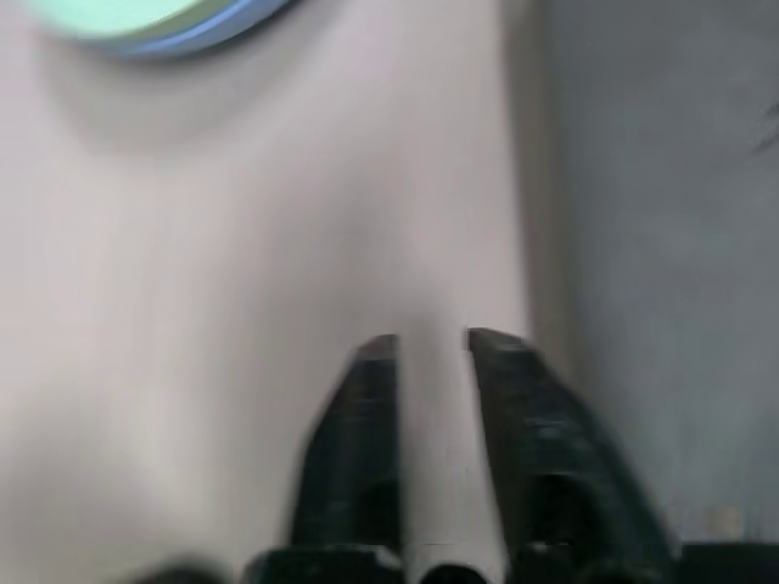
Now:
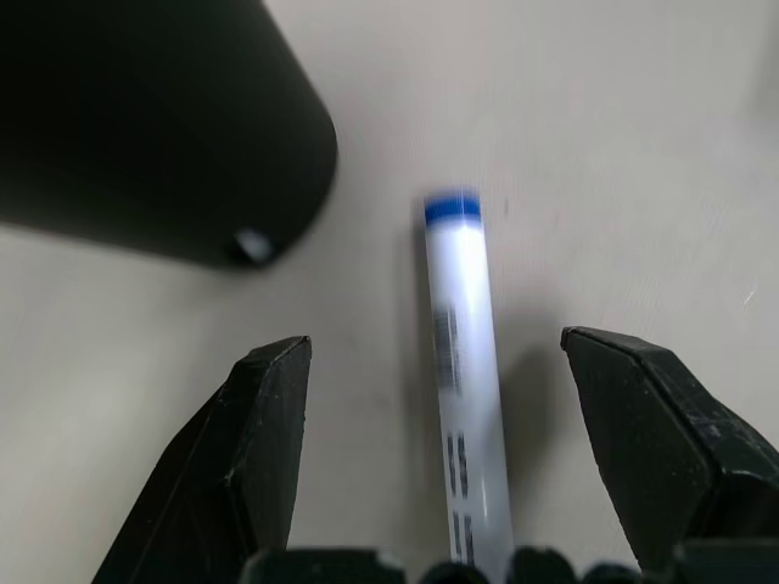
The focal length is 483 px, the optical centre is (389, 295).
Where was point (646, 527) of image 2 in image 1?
on the gripper
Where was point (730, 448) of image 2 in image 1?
on the gripper
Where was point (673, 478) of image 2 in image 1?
on the gripper
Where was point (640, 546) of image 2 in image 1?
on the gripper
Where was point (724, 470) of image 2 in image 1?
on the gripper
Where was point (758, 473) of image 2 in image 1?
on the gripper
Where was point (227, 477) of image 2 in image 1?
on the gripper
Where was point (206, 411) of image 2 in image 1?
on the gripper
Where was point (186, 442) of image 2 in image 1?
on the gripper
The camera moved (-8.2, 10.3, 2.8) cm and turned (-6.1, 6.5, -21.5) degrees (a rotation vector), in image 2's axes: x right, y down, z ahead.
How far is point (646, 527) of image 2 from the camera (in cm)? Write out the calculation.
Same point in image 1: it moves with the camera, so can't triangulate
Depth ≈ 7.3 cm
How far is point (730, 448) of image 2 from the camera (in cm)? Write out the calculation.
Same point in image 1: it moves with the camera, so can't triangulate
Depth ≈ 6.1 cm
